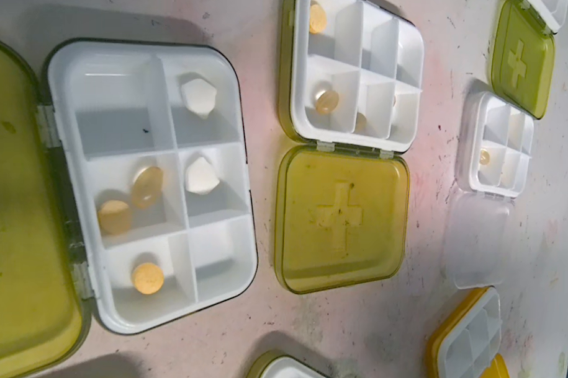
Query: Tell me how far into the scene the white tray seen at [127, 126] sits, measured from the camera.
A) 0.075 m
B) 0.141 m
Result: B
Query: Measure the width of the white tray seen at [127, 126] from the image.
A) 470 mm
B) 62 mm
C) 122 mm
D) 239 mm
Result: B
